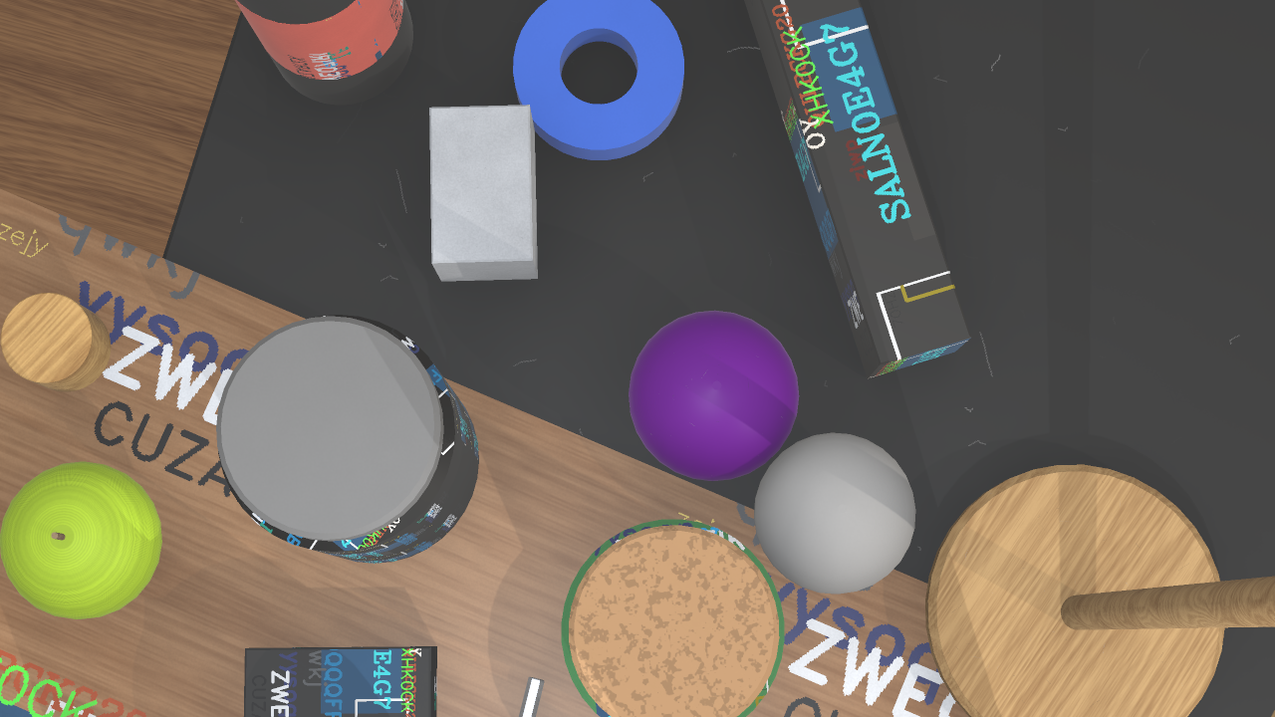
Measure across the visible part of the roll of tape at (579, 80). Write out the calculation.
Actual span ≈ 6.9 cm
Endpoints: (514, 80), (682, 80)
Apparent span = 682 - 514 = 168 px
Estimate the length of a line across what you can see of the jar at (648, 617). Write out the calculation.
Actual span ≈ 7.6 cm
Endpoints: (562, 617), (783, 617)
Apparent span = 783 - 562 = 221 px
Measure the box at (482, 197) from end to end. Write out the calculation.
Actual span ≈ 6.9 cm
Endpoints: (481, 105), (484, 279)
Apparent span = √((484 - 481)² + (279 - 105)²) = 174 px
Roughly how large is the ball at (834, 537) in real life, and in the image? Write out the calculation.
Actual span ≈ 6.1 cm
Endpoints: (834, 433), (834, 594)
Apparent span = 594 - 433 = 161 px
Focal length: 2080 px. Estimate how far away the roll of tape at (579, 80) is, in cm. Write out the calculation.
Depth = focal length · actual span / apparent span = 2080 · 6.9 / 168 = 85.4 cm
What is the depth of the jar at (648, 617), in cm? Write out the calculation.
Depth = focal length · actual span / apparent span = 2080 · 7.6 / 221 = 71.5 cm
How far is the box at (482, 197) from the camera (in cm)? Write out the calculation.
Depth = focal length · actual span / apparent span = 2080 · 6.9 / 174 = 82.5 cm
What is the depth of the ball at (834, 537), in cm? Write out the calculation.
Depth = focal length · actual span / apparent span = 2080 · 6.1 / 161 = 78.8 cm
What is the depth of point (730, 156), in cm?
86.3
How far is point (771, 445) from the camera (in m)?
0.799
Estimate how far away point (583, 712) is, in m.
0.830
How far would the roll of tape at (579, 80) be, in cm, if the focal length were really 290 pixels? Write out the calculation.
Depth = focal length · actual span / apparent span = 290 · 6.9 / 168 = 11.9 cm
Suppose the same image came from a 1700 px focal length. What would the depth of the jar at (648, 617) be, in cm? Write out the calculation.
Depth = focal length · actual span / apparent span = 1700 · 7.6 / 221 = 58.5 cm
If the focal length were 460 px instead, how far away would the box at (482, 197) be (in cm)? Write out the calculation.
Depth = focal length · actual span / apparent span = 460 · 6.9 / 174 = 18.2 cm
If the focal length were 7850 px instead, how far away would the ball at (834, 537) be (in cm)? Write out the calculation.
Depth = focal length · actual span / apparent span = 7850 · 6.1 / 161 = 297.4 cm
